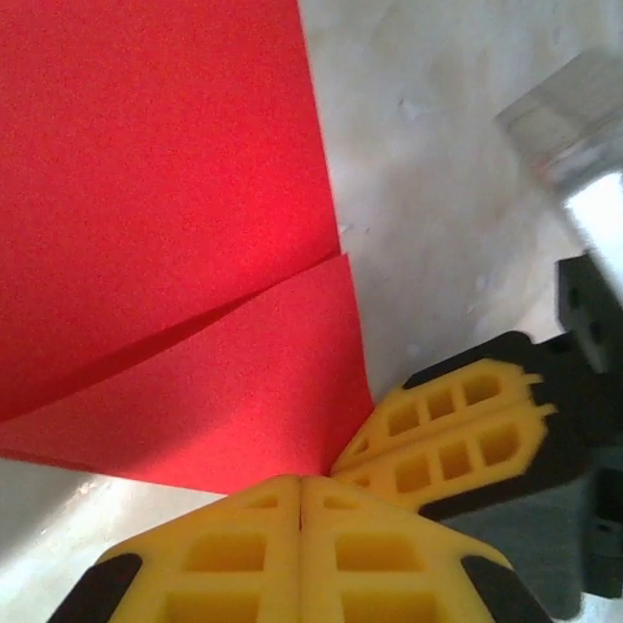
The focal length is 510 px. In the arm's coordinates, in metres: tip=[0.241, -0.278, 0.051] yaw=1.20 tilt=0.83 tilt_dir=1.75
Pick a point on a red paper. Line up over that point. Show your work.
Red paper: at (257, 396)
Spot straight below the gripper: (197, 454)
Error right in the image ≈ 0.017 m
Error up in the image ≈ 0.012 m
Image right, in the arm's axes = (cos(yaw), sin(yaw)) = (cos(1.20), sin(1.20)) = (0.362, 0.932)
Image up, in the arm's axes = (-sin(yaw), cos(yaw)) = (-0.932, 0.362)
Move = error right * image right + error up * image up = 0.017 * (0.362, 0.932) + 0.012 * (-0.932, 0.362) = (-0.005, 0.020) m
New position = tip + move = (0.241, -0.278) + (-0.005, 0.020) = (0.236, -0.258) m
Length of the move = sqrt((-0.005)^2 + 0.020^2) = 0.021 m
Lined up already (within 0.02 m)? 0.021 >= 0.02, so no
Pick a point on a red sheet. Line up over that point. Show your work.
Red sheet: at (107, 165)
Spot straight below the gripper: (197, 454)
Error right in the image ≈ -0.021 m
Error up in the image ≈ 0.064 m
Image right, in the arm's axes = (cos(yaw), sin(yaw)) = (cos(1.20), sin(1.20)) = (0.362, 0.932)
Image up, in the arm's axes = (-sin(yaw), cos(yaw)) = (-0.932, 0.362)
Move = error right * image right + error up * image up = -0.021 * (0.362, 0.932) + 0.064 * (-0.932, 0.362) = (-0.067, 0.004) m
New position = tip + move = (0.241, -0.278) + (-0.067, 0.004) = (0.174, -0.274) m
Length of the move = sqrt((-0.067)^2 + 0.004^2) = 0.067 m
Lined up already (within 0.02 m)? 0.067 >= 0.02, so no
